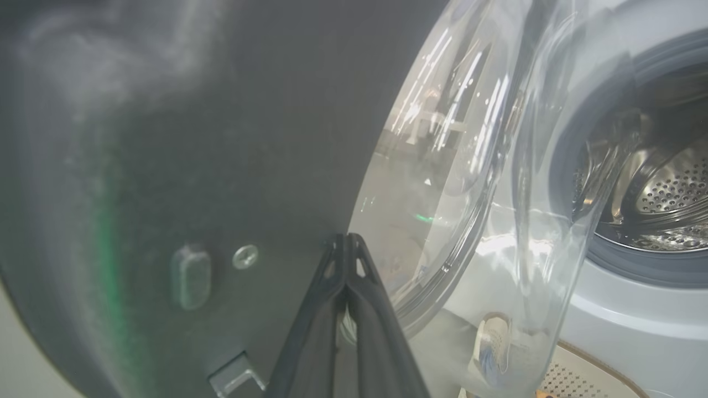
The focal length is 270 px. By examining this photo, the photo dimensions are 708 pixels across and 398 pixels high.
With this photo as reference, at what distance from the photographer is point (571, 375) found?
0.452m

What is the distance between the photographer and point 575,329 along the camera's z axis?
1.439 feet

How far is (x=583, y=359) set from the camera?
44.4 cm

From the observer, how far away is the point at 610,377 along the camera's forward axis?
42.6 cm

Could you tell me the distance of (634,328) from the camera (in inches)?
15.88

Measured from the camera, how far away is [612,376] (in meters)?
0.425

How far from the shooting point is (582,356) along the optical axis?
17.45 inches
